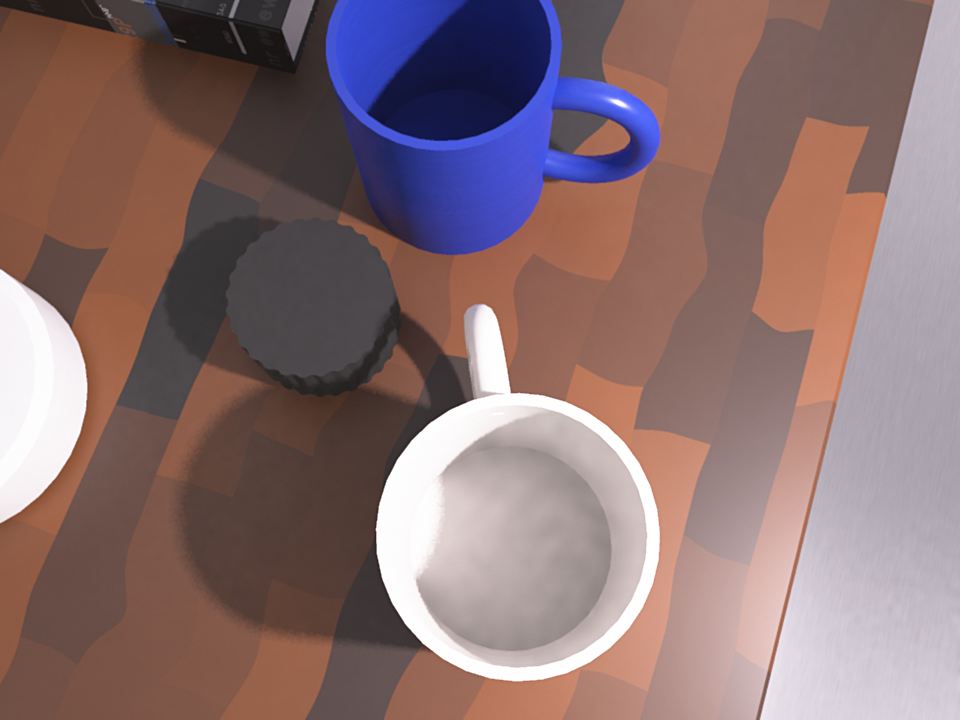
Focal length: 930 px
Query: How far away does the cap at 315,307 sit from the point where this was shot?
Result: The cap at 315,307 sits 31.6 centimeters from the camera.
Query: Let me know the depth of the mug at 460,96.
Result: The distance between the camera and the mug at 460,96 comes out to 36.6 centimeters.
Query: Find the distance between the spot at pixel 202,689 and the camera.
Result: The distance between the lens and the spot at pixel 202,689 is 31.6 centimeters.
